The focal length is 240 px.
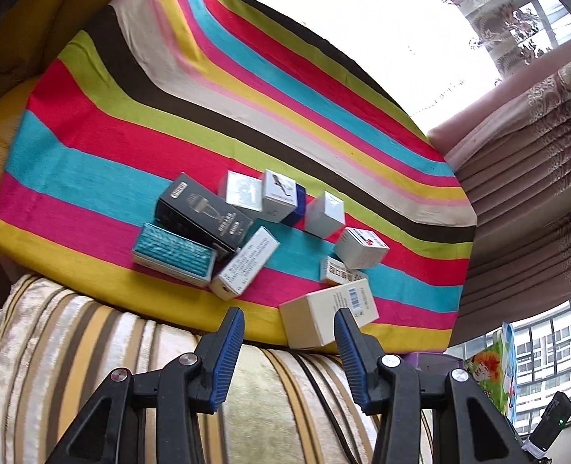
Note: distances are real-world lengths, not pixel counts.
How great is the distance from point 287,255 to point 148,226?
0.159m

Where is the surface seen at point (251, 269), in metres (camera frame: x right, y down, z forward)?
(-0.030, 0.033, 0.212)

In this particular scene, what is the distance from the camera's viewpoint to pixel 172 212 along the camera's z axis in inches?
7.51

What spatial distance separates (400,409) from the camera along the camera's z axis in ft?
0.161

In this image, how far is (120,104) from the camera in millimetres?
232

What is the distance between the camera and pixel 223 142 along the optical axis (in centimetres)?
30.7

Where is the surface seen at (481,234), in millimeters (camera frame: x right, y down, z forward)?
(688, -6, 660)

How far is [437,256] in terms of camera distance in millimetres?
511

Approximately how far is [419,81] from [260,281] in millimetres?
660

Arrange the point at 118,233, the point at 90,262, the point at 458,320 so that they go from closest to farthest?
1. the point at 90,262
2. the point at 118,233
3. the point at 458,320

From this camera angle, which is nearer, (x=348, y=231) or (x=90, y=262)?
(x=90, y=262)

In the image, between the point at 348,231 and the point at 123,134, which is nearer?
the point at 123,134

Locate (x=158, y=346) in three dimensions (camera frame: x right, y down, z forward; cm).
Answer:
(-8.7, 7.7, 13.9)

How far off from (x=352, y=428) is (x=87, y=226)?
0.285m

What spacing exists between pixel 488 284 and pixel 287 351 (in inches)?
41.80

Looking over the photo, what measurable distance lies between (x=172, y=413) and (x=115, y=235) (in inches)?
7.40

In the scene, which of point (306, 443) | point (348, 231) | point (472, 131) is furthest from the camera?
point (472, 131)

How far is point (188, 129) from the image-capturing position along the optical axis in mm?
283

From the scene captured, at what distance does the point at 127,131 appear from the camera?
229mm

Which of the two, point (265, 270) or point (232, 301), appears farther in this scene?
point (265, 270)

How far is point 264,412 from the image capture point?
0.129 meters

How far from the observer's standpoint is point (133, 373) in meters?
0.106

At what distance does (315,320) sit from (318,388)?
0.198ft
